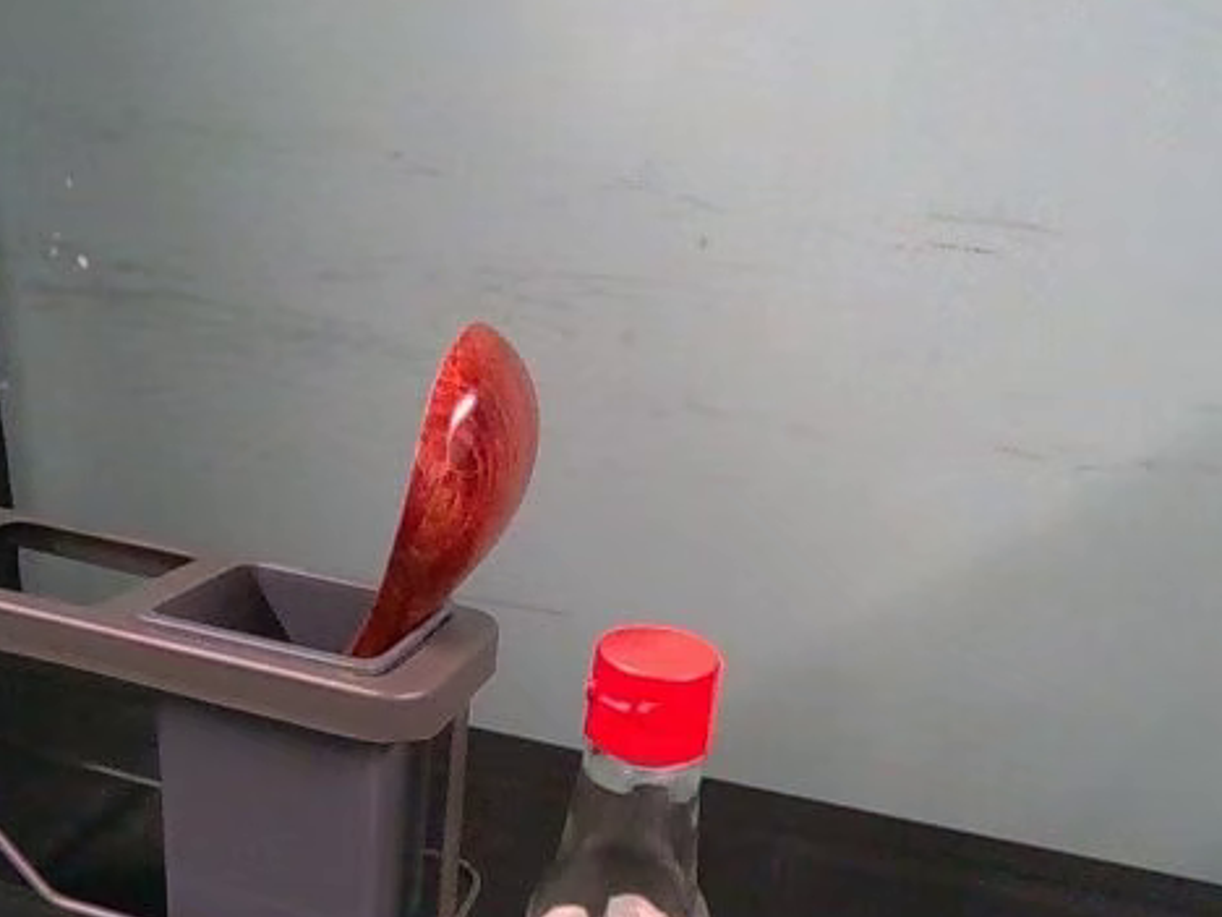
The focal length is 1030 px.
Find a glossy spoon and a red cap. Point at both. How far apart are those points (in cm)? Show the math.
Glossy spoon: pixel (476, 445), depth: about 21.6 cm
Red cap: pixel (651, 693), depth: about 22.0 cm
Gap across the image: about 6.4 cm
Depth gap = 22.0 - 21.6 = 0.4 cm
Straight-line distance = sqrt(gap across the image^2 + depth gap^2) = sqrt(6.4^2 + 0.4^2) = 6.4 cm
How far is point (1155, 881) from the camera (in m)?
0.467
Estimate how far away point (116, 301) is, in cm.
84.6
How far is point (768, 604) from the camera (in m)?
0.803
